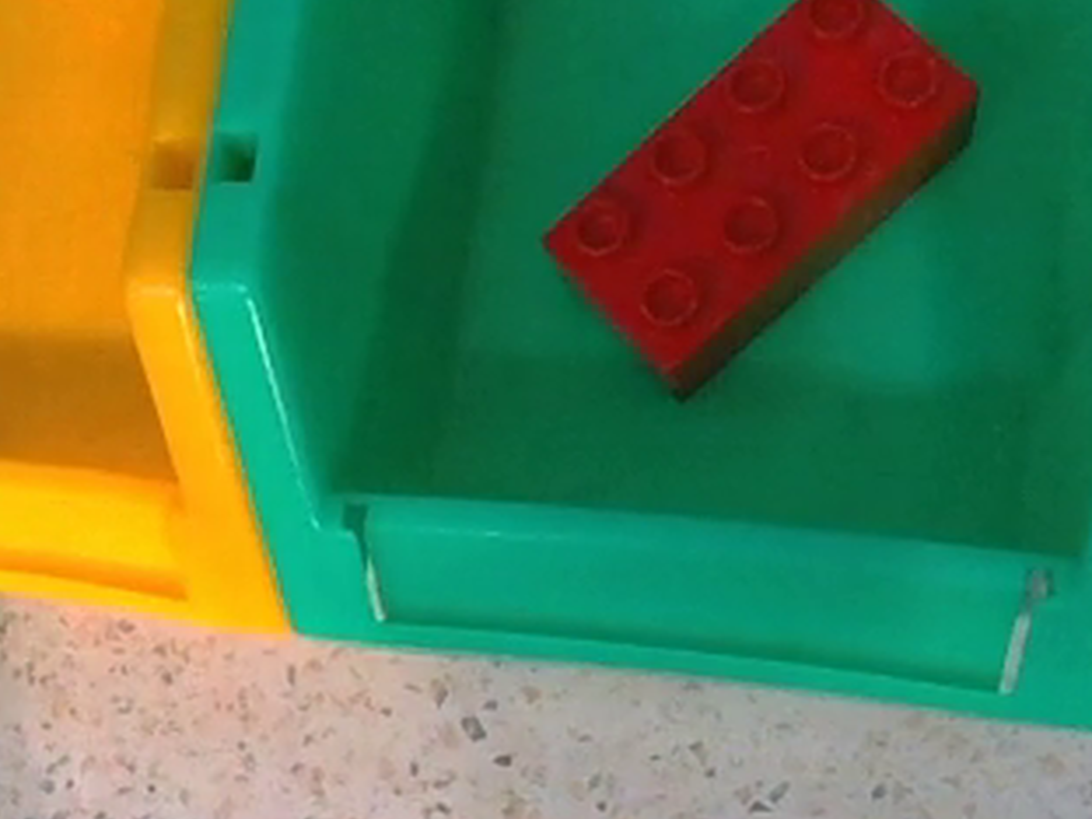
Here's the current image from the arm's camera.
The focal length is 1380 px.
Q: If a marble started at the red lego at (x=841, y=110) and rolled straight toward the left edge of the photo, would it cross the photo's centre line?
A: yes
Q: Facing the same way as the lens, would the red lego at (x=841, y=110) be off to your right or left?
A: right
